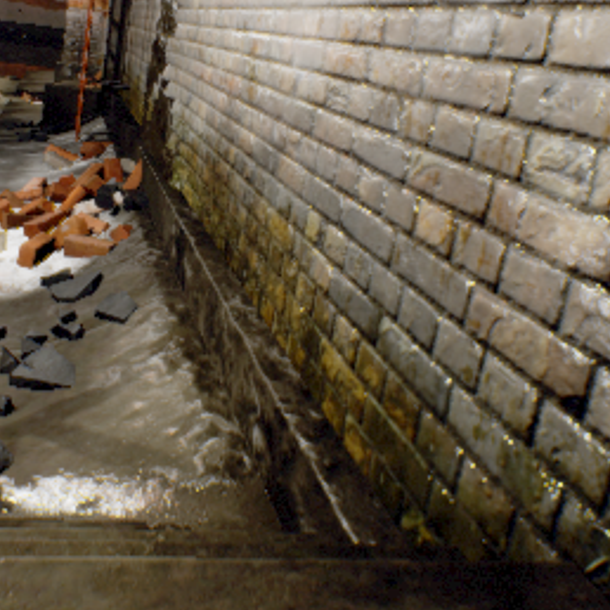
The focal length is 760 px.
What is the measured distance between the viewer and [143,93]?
625 cm

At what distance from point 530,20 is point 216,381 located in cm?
168

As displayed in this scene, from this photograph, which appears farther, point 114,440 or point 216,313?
point 216,313

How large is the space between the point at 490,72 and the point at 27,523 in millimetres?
1364

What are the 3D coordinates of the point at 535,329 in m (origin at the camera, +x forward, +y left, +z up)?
(1.23, -0.33, -0.02)

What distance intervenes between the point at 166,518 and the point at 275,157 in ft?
3.83

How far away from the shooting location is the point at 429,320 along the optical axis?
1.53 m

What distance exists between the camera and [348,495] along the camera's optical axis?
1.71m

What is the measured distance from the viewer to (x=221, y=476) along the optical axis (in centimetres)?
211

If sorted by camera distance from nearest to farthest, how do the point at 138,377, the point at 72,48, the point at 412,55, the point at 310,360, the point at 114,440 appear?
the point at 412,55, the point at 310,360, the point at 114,440, the point at 138,377, the point at 72,48

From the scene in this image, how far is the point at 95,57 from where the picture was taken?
1370 centimetres

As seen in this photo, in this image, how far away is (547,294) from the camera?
1.20 meters

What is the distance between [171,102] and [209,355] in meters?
2.32

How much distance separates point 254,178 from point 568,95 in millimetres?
1697

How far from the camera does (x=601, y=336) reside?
1099 millimetres

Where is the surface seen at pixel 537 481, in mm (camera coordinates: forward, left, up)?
(1231, -323, -239)

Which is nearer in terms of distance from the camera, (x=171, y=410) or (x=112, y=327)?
(x=171, y=410)

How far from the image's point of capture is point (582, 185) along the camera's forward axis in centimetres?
112

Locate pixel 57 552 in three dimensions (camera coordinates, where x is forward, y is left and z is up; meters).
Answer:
(1.18, 0.38, -0.36)

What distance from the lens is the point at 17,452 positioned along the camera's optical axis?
2.46m

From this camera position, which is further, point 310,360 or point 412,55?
point 310,360

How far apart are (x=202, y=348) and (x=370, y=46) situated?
54.8 inches

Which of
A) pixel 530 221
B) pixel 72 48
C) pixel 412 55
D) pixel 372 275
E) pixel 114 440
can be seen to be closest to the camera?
pixel 530 221
